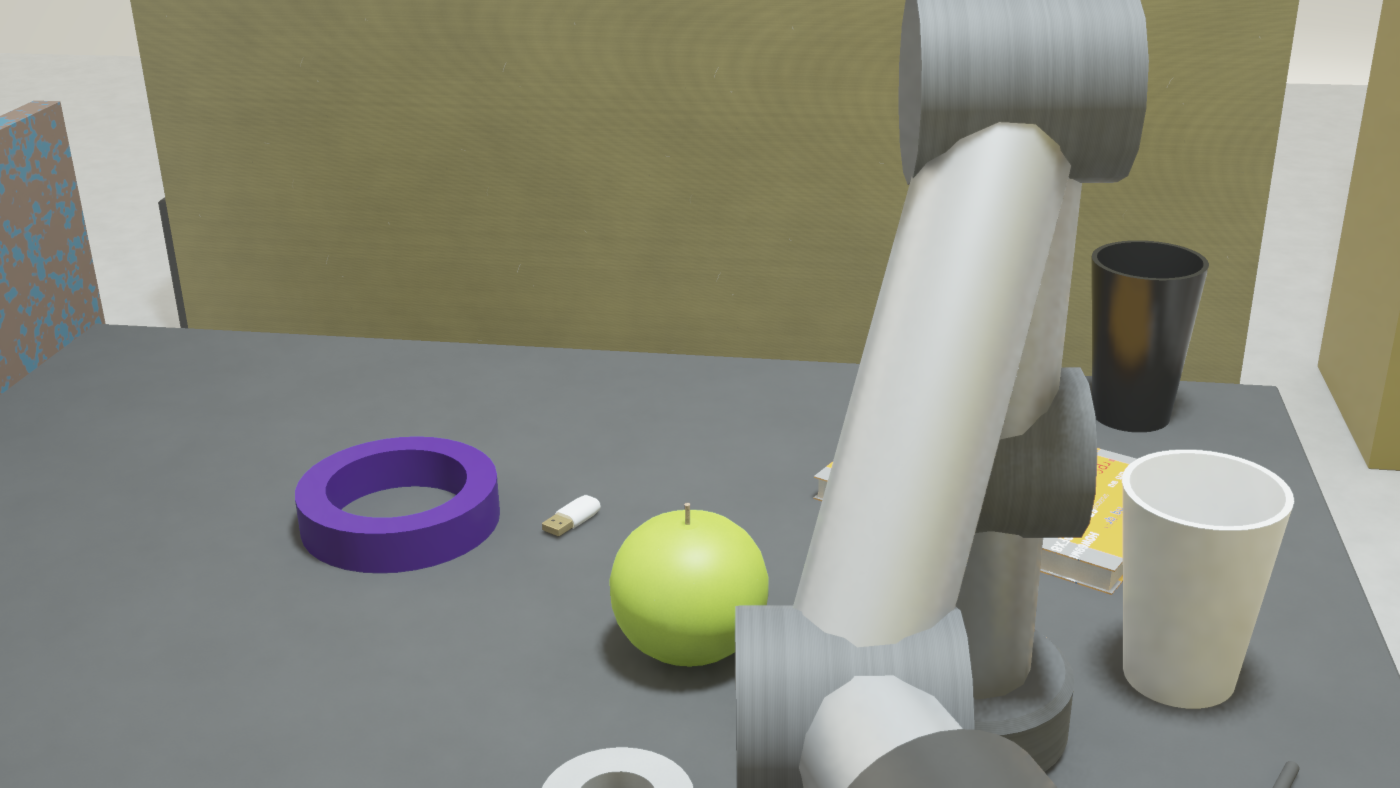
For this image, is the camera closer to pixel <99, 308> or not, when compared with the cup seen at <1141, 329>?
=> no
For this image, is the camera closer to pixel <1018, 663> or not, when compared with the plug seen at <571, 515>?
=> yes
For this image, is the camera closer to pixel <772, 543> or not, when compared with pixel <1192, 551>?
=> no
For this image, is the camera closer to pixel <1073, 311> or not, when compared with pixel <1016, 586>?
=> no
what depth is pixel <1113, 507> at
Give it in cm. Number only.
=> 79.7
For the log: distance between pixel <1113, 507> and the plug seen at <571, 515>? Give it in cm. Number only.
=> 29.0
